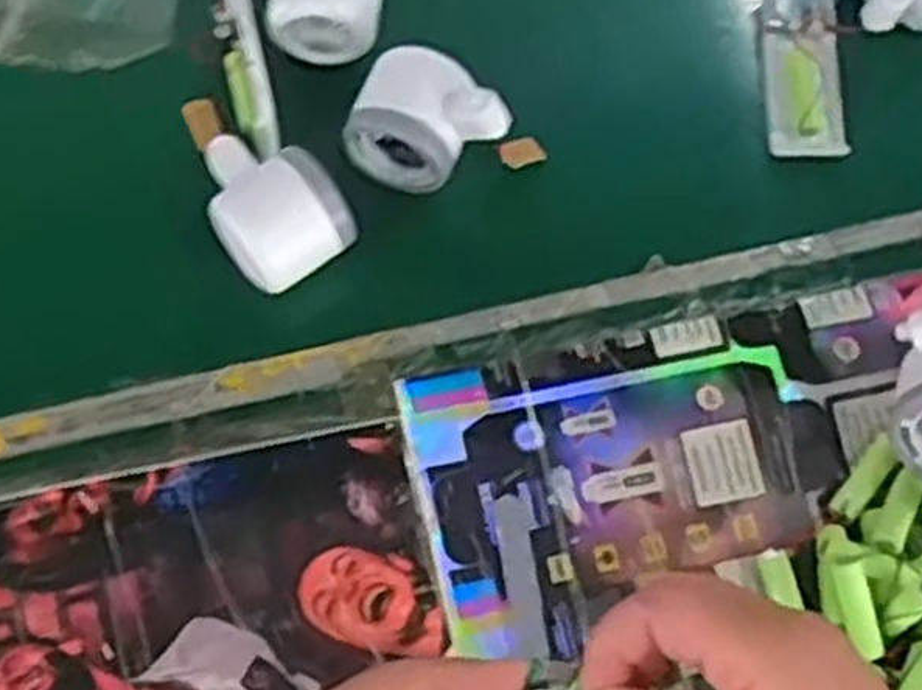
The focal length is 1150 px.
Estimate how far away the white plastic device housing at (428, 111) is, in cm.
60.0
